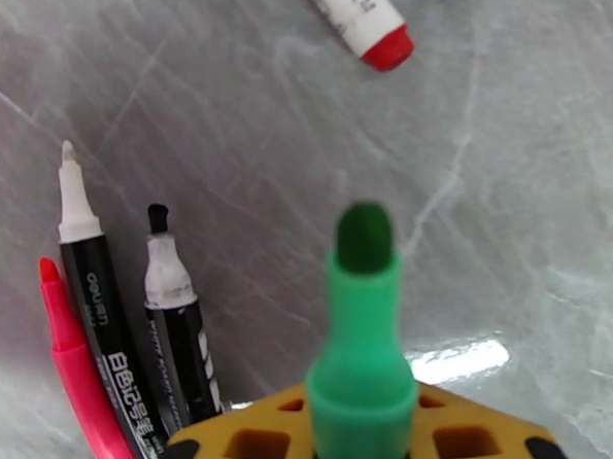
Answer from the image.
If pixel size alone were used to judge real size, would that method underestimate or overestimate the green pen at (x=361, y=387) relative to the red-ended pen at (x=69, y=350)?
Overestimate
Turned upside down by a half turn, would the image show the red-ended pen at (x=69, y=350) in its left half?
No
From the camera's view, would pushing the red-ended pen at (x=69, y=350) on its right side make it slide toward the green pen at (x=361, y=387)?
No
